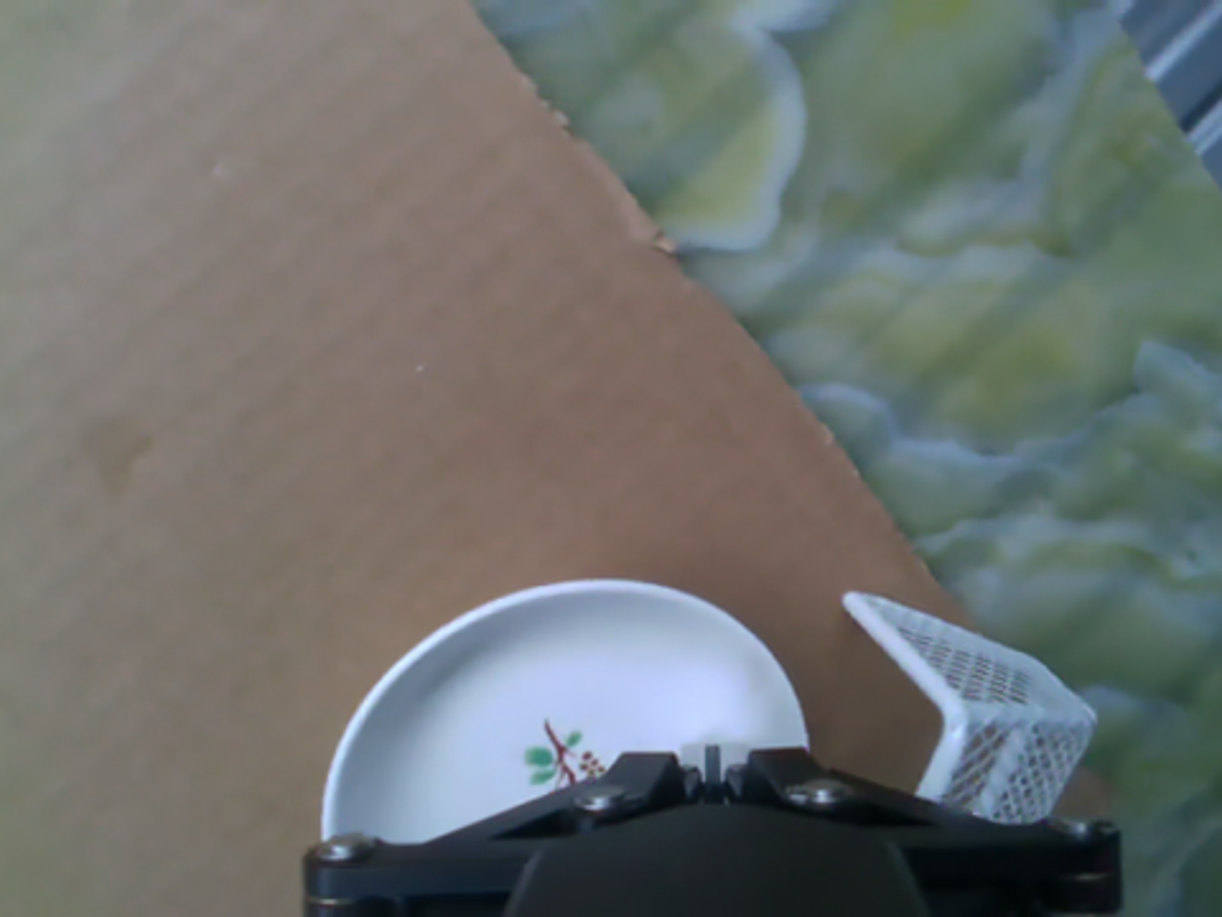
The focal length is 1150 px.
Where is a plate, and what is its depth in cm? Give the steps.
Position in the image: (589, 671)
Edge pixels: (337, 749), (759, 644)
Span in pixels = sqrt((759 - 337)**2 + (749 - 644)**2) = 435 px
True span ~ 8.5 cm
Distance = focal length * true span / span in pixels = 1150 * 8.5 / 435 = 22.5 cm
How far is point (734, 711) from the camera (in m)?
0.248
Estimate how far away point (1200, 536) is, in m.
0.303
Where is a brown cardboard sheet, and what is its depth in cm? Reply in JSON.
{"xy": [339, 390], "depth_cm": 22.3}
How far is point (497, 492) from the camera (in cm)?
23.7
